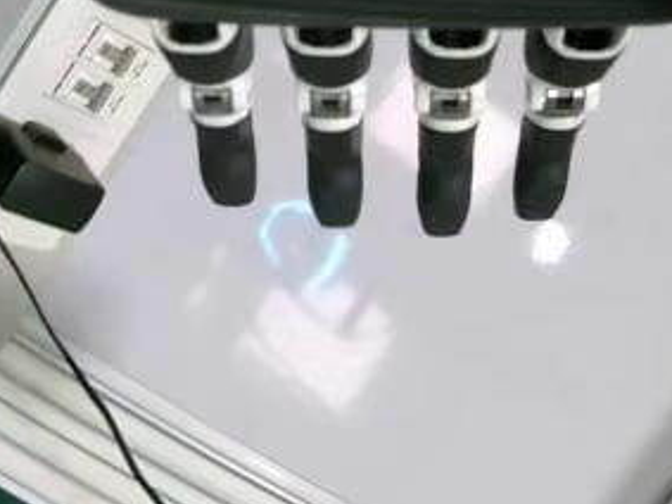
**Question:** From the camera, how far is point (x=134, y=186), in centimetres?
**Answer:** 54.4 cm

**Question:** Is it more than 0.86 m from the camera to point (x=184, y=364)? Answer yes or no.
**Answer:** no

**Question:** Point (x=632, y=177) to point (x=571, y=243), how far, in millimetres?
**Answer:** 61 mm

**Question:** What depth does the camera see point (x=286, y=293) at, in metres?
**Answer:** 0.578 m

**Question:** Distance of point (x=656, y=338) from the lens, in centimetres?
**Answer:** 62.6 cm

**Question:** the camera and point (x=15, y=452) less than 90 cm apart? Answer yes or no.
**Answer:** yes

